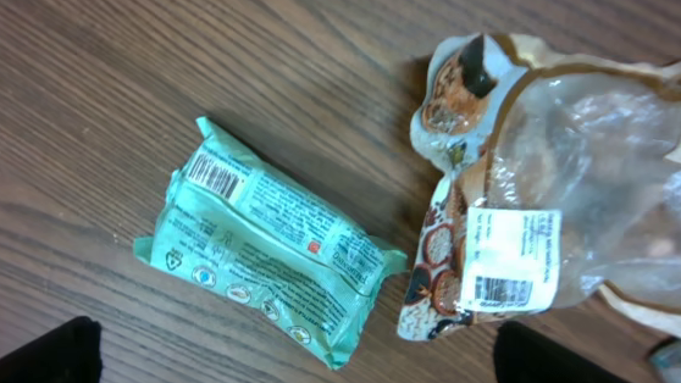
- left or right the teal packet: Left.
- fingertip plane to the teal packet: 0.097 metres.
